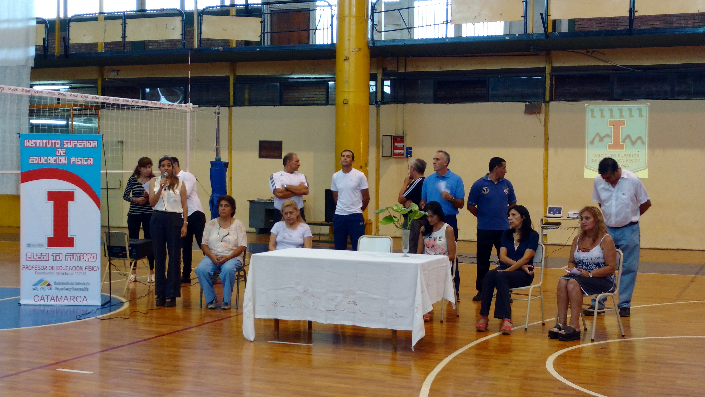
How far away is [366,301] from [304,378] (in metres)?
0.88

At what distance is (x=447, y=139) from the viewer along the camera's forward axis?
12.5m

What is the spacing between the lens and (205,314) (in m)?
6.10

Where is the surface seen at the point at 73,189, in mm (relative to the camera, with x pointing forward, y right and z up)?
(6332, -2753, 85)

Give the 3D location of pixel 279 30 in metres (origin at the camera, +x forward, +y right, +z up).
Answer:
(13.96, -1.58, 3.65)

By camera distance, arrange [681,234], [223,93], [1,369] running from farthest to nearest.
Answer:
[223,93]
[681,234]
[1,369]

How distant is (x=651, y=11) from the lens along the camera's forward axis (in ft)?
34.8

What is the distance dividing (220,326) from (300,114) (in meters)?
8.16

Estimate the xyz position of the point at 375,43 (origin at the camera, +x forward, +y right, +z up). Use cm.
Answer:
(1179, 43, 284)

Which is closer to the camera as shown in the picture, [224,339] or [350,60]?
[224,339]

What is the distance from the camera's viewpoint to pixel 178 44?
46.1ft

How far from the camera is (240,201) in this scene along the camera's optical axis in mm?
13727

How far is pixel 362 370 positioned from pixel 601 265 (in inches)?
91.4

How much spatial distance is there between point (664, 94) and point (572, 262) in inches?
296

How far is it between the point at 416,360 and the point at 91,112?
11.7 meters

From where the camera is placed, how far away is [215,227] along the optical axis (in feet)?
21.4

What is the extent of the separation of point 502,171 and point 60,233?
4.48 meters

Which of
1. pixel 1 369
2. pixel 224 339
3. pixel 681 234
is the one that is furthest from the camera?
pixel 681 234

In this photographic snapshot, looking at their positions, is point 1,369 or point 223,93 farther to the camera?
point 223,93

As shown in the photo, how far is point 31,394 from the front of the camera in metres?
3.73

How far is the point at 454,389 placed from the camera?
3.91 m

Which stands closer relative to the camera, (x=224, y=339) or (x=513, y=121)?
(x=224, y=339)

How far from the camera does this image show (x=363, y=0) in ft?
38.0
